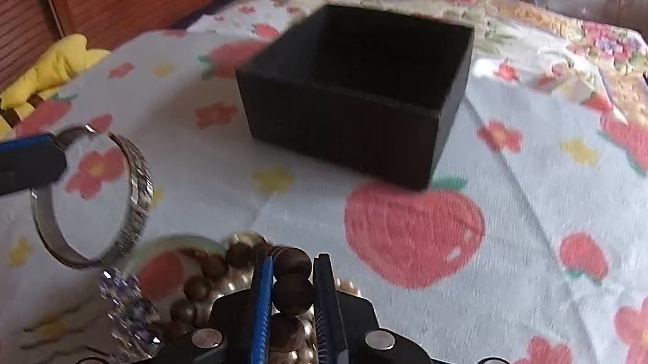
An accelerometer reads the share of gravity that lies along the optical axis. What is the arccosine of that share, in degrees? Approx. 44°.
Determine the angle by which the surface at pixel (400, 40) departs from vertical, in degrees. Approx. 21°.
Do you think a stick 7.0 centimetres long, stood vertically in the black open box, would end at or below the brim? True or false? False.
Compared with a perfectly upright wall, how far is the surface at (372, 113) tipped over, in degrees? Approx. 1°.
